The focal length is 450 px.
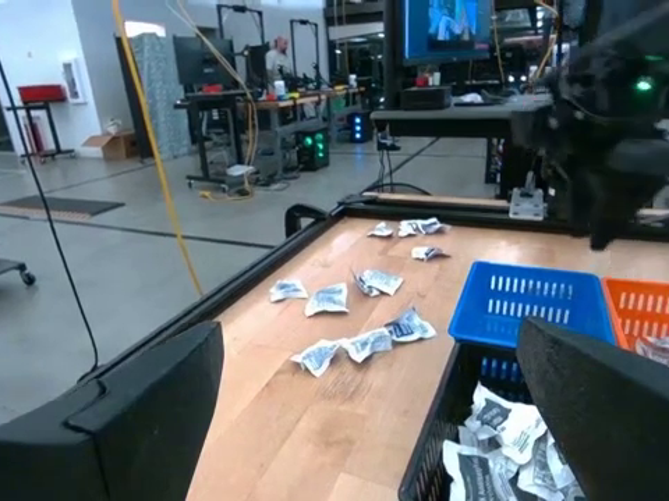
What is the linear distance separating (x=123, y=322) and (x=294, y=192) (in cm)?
190.2

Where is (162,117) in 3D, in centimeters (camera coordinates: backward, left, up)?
(-410.5, 158.0, 122.1)

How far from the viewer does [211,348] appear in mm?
97

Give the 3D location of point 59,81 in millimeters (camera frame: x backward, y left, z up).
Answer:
(-4372, 2715, 1670)

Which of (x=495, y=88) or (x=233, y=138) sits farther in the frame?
(x=233, y=138)

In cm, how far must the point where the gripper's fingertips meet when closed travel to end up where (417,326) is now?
37.1

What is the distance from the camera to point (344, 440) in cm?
33.2

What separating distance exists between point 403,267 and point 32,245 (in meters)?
2.980

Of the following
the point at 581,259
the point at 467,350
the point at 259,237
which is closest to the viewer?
the point at 467,350

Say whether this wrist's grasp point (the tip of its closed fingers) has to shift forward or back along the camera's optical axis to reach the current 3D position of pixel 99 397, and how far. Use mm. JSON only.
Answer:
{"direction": "back", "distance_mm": 43}

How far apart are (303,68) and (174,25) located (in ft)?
4.306

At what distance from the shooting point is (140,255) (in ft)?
8.305

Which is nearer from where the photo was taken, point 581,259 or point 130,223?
point 581,259

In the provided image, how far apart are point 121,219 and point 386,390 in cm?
313.5

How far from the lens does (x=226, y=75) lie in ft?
13.171

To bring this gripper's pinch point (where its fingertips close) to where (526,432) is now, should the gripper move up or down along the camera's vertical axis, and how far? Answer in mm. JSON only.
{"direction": "down", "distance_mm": 92}

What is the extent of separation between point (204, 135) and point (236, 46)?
3.231 ft

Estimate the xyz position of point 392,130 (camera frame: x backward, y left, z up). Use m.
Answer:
(-1.235, -0.157, 0.328)

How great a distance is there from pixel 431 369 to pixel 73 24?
16.401 ft

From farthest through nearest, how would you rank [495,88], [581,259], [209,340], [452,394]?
[495,88], [581,259], [452,394], [209,340]

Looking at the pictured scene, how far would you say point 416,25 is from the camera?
1089 mm

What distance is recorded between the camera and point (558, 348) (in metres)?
0.090

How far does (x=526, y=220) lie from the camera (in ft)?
2.353

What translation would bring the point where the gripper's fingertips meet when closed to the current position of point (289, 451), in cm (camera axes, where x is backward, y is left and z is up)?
(-21.4, 4.1, -12.6)

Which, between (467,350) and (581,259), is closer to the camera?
(467,350)

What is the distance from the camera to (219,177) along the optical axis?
3.827 m

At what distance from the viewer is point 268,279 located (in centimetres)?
60.5
